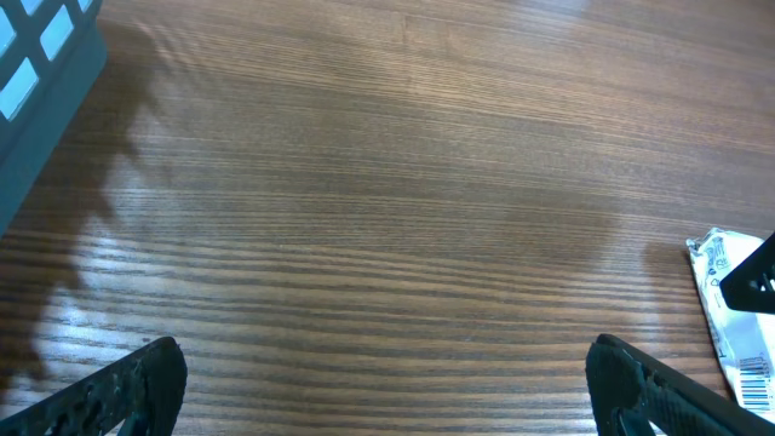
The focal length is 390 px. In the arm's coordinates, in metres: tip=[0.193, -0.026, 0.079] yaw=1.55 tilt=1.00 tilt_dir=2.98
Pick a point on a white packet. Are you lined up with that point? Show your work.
White packet: at (741, 328)
Spot straight below the gripper: (340, 398)
Error right in the picture ≈ 0.227 m
Error up in the picture ≈ 0.042 m
Picture right, in the arm's axes = (cos(yaw), sin(yaw)) = (cos(1.55), sin(1.55)) = (0.021, 1.000)
Picture up, in the arm's axes = (-sin(yaw), cos(yaw)) = (-1.000, 0.021)
Move = error right · picture right + error up · picture up = 0.227 · (0.021, 1.000) + 0.042 · (-1.000, 0.021) = (-0.037, 0.228) m
Goal = tip + move = (0.193, -0.026) + (-0.037, 0.228) = (0.156, 0.202) m
Distance to move = √((-0.037)² + 0.228²) = 0.231 m
Lined up (within 0.02 m)? 0.231 ≥ 0.02, so no
